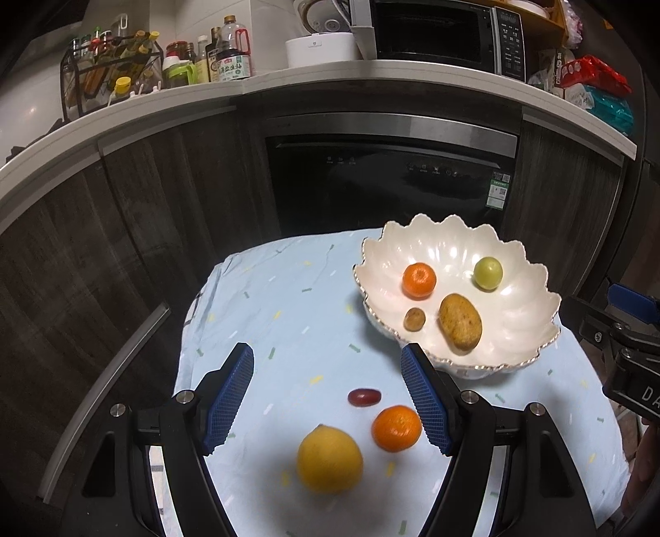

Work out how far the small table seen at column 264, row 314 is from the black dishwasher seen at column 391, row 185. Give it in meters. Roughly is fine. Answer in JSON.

{"result_m": 0.40}

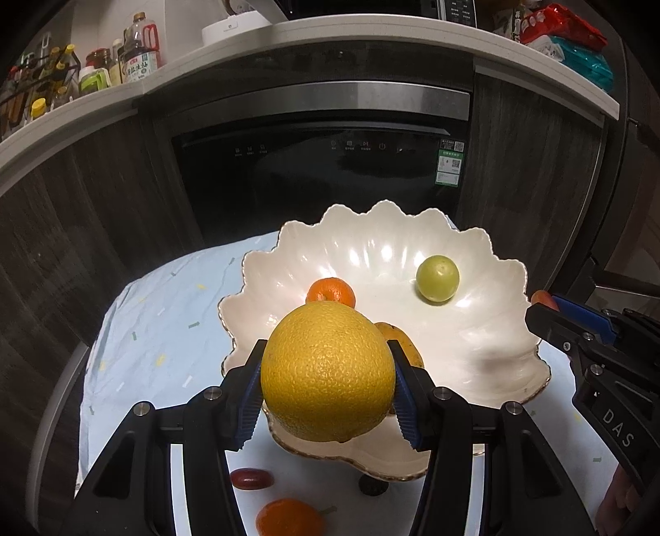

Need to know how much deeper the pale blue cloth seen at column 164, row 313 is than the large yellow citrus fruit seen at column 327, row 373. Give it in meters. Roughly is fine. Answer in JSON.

{"result_m": 0.20}

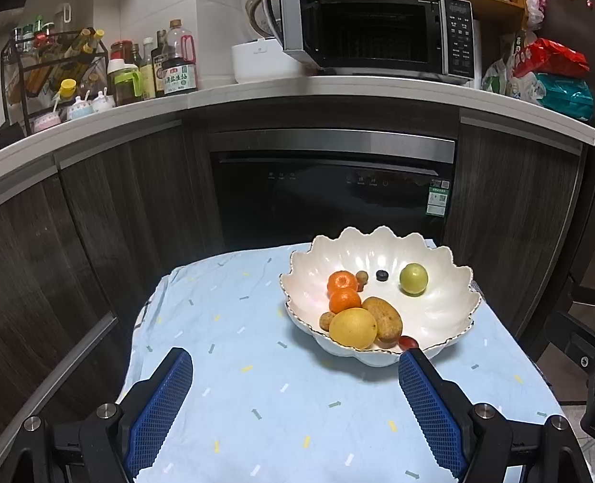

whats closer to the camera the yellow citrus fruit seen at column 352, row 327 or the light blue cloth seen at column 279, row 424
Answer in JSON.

{"result": "light blue cloth"}

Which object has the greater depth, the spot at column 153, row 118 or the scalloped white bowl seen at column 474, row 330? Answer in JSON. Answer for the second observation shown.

{"result": "spot at column 153, row 118"}

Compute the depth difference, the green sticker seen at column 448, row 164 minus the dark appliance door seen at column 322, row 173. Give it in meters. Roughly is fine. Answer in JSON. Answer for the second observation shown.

{"result_m": -0.07}

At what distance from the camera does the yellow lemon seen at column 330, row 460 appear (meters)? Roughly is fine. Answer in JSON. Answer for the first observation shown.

{"result_m": 0.15}

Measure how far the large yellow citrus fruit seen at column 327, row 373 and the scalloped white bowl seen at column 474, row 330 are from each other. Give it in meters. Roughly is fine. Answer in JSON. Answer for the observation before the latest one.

{"result_m": 0.21}

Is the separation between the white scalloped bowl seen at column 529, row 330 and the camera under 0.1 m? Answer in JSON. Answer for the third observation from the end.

{"result": false}

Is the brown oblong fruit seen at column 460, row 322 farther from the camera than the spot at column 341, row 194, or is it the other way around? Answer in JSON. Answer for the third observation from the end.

{"result": "spot at column 341, row 194"}

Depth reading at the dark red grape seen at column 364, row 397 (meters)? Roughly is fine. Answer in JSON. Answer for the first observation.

{"result_m": 0.23}

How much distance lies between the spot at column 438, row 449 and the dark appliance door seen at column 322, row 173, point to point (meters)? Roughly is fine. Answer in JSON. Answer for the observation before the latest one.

{"result_m": 0.46}

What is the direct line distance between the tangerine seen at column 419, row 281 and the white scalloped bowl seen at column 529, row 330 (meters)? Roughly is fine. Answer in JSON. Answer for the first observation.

{"result_m": 0.17}

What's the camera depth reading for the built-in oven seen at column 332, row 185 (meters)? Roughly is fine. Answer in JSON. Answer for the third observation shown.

{"result_m": 0.66}

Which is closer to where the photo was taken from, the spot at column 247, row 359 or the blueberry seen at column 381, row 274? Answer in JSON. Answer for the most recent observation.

{"result": "spot at column 247, row 359"}

